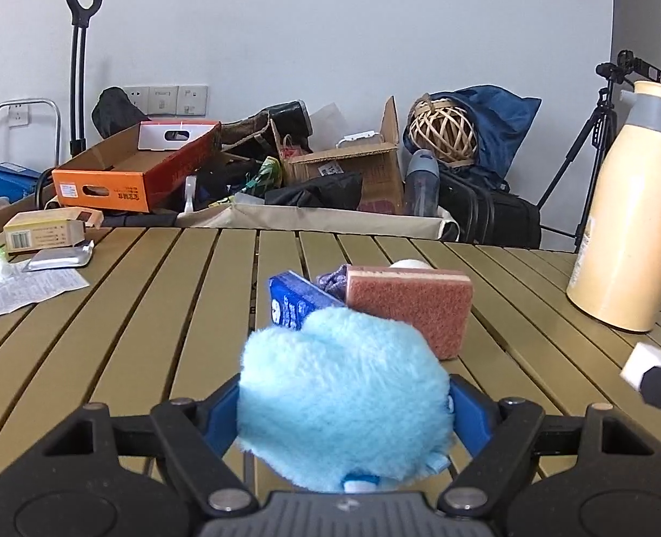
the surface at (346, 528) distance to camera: 52 mm
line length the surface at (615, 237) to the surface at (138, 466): 520 mm
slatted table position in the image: (137, 311)
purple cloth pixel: (334, 281)
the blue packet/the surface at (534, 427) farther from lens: The blue packet
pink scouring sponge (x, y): (409, 306)
